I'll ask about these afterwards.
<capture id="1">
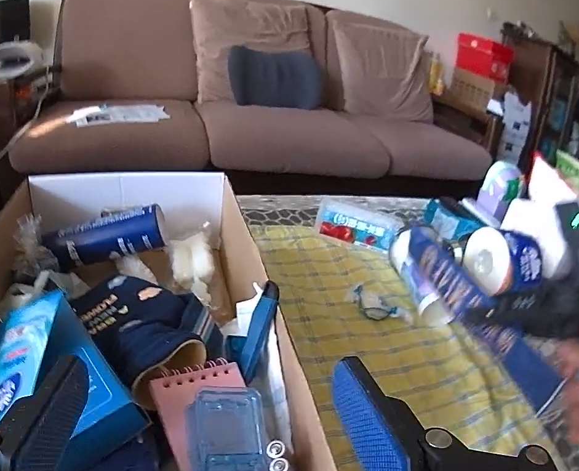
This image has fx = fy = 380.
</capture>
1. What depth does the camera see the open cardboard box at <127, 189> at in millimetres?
422 mm
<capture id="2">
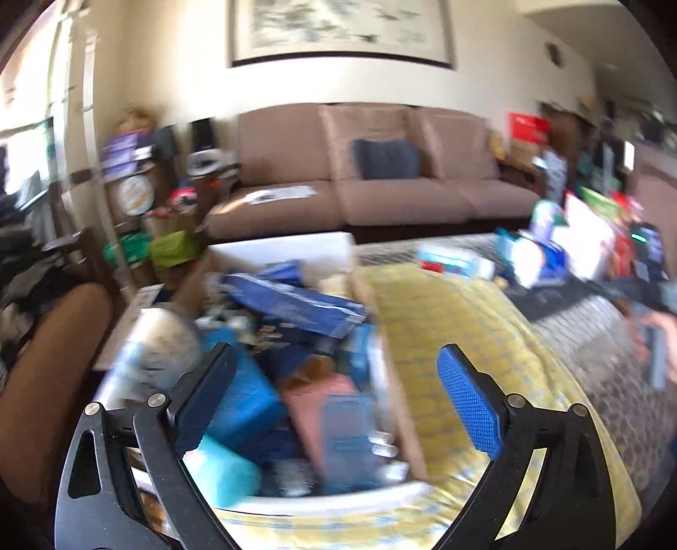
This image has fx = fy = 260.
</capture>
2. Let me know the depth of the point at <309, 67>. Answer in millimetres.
1368 mm
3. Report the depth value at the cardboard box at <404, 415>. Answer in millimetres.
164 mm
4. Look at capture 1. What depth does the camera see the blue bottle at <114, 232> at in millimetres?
370 mm
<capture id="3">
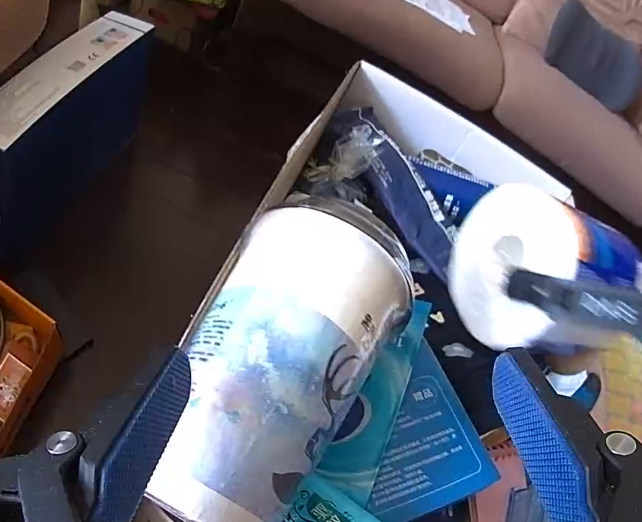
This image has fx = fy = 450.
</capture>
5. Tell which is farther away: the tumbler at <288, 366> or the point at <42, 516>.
the tumbler at <288, 366>
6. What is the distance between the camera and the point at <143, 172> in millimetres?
865 mm
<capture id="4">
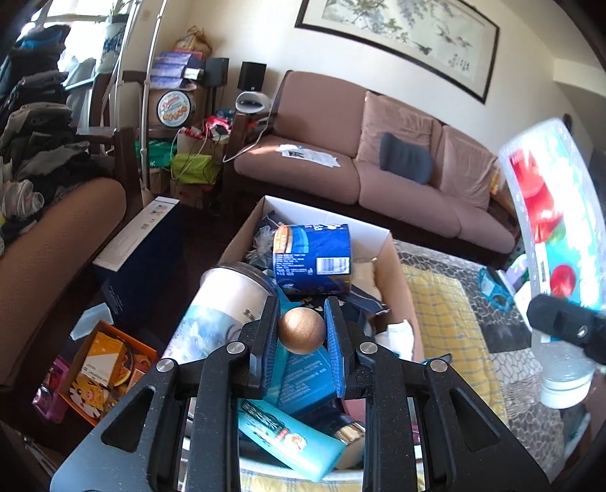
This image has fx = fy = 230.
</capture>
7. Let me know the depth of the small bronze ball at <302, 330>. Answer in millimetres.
99 mm
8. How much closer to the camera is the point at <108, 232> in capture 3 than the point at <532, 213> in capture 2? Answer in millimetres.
450 mm
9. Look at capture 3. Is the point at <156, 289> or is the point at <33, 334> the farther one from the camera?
the point at <156, 289>
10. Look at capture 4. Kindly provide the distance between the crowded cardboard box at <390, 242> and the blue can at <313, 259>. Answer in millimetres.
191 mm
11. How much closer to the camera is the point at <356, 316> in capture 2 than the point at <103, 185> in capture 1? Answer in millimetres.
140 mm
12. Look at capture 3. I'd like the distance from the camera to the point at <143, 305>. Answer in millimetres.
711 mm
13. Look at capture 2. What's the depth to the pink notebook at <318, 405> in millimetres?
204 mm
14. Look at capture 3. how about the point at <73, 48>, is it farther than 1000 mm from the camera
no
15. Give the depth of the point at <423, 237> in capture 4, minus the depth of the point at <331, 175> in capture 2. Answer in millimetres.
-351 mm
